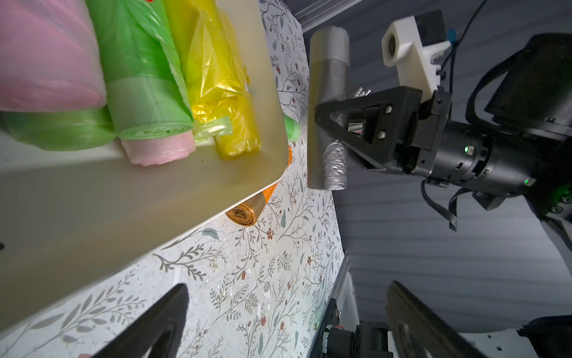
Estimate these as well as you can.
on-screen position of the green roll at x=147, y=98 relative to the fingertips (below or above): above
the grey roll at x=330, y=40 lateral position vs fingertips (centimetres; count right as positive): 4.1
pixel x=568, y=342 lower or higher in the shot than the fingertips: lower
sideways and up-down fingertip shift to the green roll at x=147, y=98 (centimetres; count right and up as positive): -7.7, 7.5
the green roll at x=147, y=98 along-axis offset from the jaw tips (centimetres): 5.7
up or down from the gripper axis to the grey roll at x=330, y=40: up
